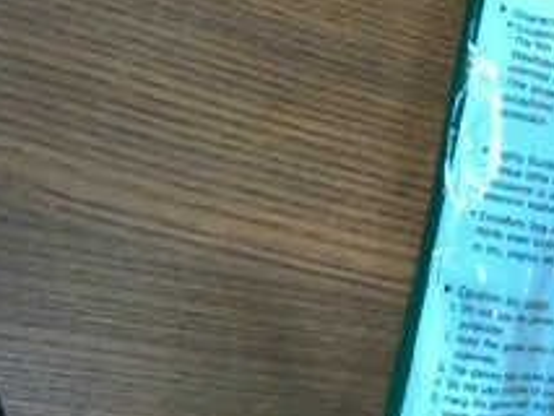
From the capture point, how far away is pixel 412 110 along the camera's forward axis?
0.669 ft

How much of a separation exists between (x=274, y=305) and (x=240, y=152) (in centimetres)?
3.7

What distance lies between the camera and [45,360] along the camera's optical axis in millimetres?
206

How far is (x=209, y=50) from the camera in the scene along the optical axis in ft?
0.655

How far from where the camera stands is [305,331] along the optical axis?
0.209 meters

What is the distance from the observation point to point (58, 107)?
0.199 meters

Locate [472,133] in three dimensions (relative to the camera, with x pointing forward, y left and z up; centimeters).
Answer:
(19.2, -4.5, 1.7)

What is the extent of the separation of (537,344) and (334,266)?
5.2cm

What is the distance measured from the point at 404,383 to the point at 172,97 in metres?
0.085

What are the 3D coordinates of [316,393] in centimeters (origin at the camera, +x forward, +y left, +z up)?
(21.1, -1.0, -4.4)

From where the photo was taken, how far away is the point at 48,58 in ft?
0.649

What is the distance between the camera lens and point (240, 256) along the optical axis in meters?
0.206

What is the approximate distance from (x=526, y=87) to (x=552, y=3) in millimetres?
21

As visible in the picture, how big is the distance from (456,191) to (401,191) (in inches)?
0.68

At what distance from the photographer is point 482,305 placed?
7.63 inches

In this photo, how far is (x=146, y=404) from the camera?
209 mm

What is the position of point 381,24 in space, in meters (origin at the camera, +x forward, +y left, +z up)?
(0.201, -0.025, 0.044)

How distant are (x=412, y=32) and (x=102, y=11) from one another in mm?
71
